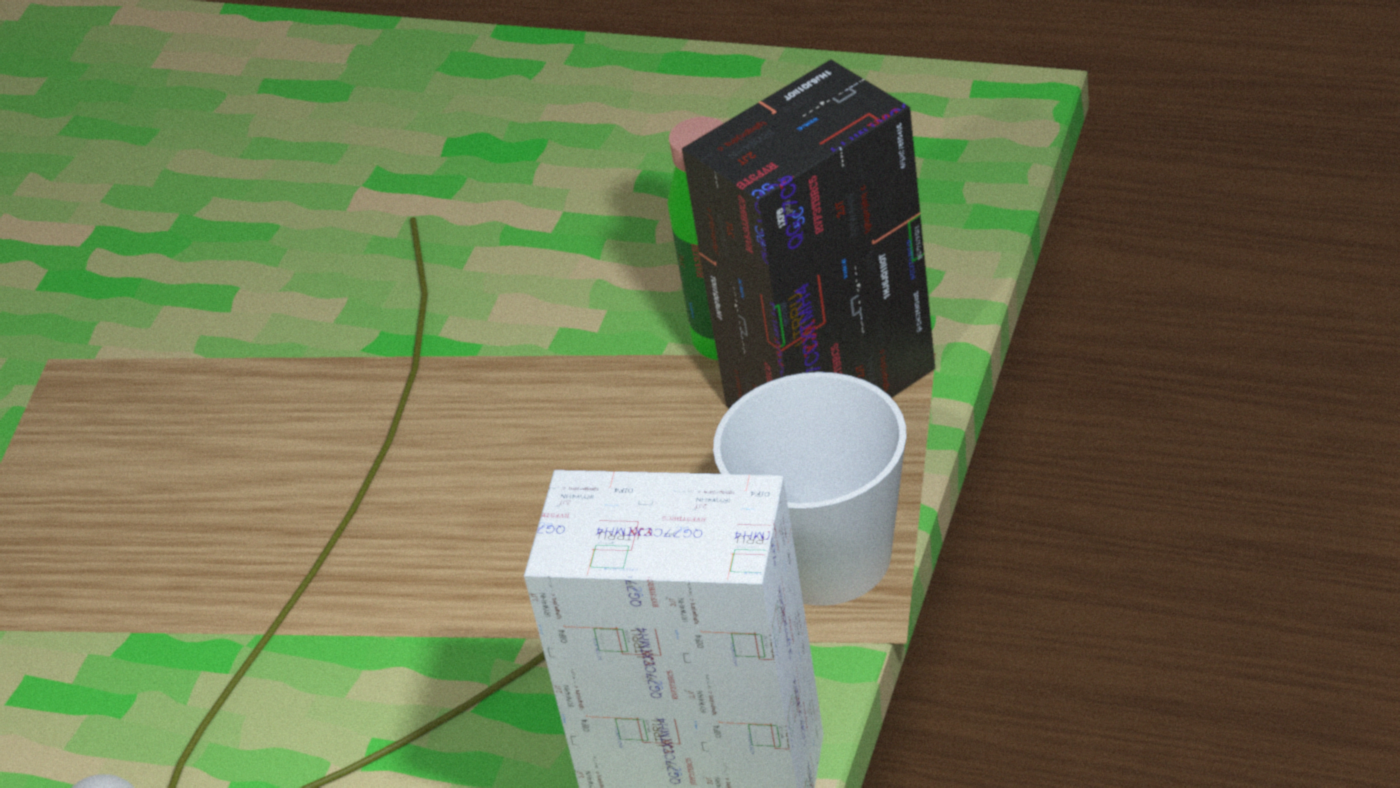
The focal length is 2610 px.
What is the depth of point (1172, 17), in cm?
261.8
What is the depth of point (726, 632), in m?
1.067
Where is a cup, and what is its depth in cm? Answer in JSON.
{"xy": [824, 462], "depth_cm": 128.4}
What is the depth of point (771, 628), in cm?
106.5
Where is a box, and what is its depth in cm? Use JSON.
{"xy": [676, 630], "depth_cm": 107.2}
